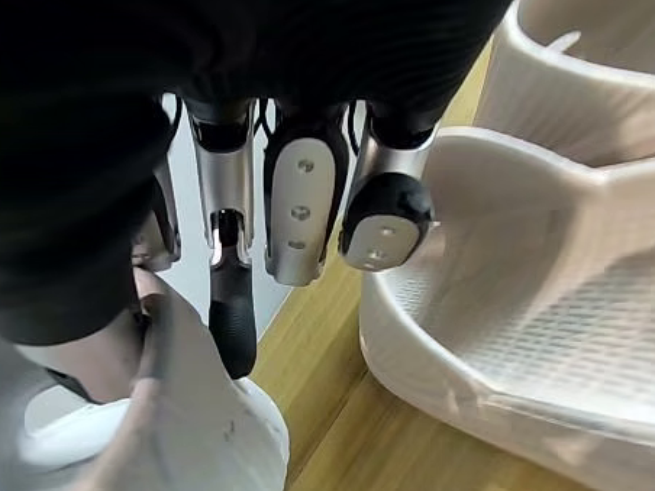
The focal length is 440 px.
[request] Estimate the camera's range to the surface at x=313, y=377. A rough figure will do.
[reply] 12 in from the camera.
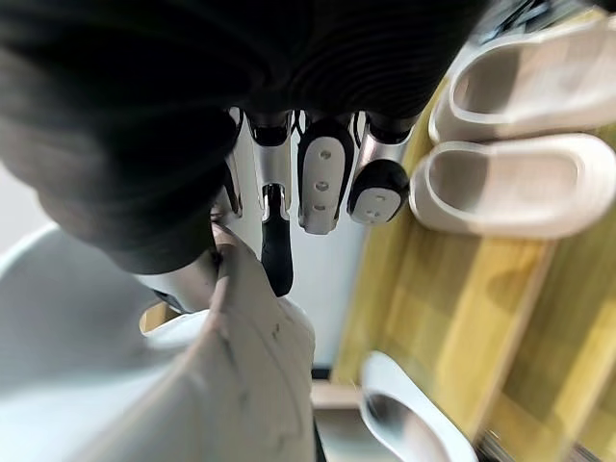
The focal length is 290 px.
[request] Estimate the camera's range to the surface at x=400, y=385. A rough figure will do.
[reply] 16 in from the camera.
